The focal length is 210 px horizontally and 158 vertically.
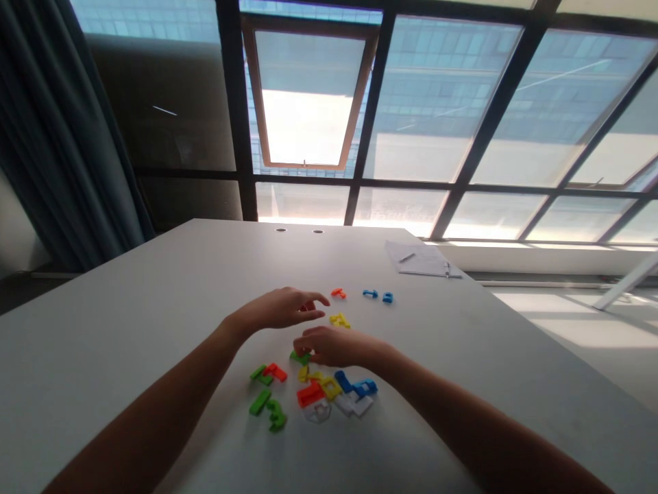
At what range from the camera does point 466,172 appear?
1664 mm

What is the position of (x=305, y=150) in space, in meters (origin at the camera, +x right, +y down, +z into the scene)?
(-0.211, -1.097, 1.813)

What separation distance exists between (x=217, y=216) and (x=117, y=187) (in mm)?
649

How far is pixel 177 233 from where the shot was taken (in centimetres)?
86.4

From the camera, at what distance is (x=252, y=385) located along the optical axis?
34.0cm

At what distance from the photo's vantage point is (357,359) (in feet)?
1.036

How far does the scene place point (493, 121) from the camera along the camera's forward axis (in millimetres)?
1434

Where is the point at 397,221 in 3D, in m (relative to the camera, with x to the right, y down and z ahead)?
(0.562, -0.285, 1.831)

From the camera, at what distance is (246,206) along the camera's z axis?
65.78 inches

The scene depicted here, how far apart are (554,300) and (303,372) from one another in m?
2.523

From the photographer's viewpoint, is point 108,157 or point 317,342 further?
point 108,157

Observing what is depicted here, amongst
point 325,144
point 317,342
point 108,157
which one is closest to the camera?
point 317,342

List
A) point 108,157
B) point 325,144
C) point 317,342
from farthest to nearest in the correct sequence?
1. point 325,144
2. point 108,157
3. point 317,342

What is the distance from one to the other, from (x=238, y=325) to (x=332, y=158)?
6.627 feet

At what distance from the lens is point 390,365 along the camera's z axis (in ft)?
0.975

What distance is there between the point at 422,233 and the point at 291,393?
6.190 ft

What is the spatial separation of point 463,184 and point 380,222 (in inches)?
27.29

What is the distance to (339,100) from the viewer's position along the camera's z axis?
5.005ft

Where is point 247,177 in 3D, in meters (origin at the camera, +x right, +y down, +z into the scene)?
(-0.612, -0.686, 1.548)

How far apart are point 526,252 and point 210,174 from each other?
2.797 meters

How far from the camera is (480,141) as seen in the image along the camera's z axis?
1.505 meters
